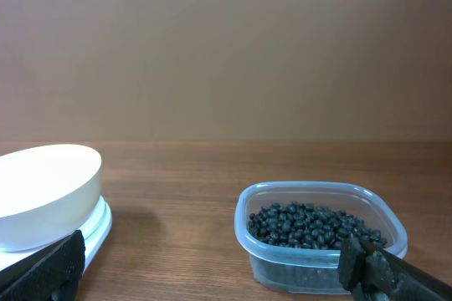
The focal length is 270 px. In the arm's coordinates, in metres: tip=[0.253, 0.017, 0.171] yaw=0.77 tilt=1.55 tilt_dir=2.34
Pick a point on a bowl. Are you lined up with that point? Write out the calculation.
Bowl: at (24, 196)
Spot straight below the gripper: below the picture
Offset right in the picture ≈ -0.272 m
Offset up in the picture ≈ 0.235 m
Picture right, in the arm's axes = (cos(yaw), sin(yaw)) = (cos(0.77), sin(0.77)) = (0.718, 0.696)
Picture up, in the arm's axes = (-sin(yaw), cos(yaw)) = (-0.696, 0.718)
Move = offset right × picture right + offset up × picture up = -0.272 × (0.718, 0.696) + 0.235 × (-0.696, 0.718) = (-0.359, -0.021) m
New position = tip + move = (0.253, 0.017) + (-0.359, -0.021) = (-0.106, -0.004) m
Length of the move = √((-0.359)² + (-0.021)²) = 0.360 m
Lined up (within 0.02 m)? 0.360 ≥ 0.02, so no
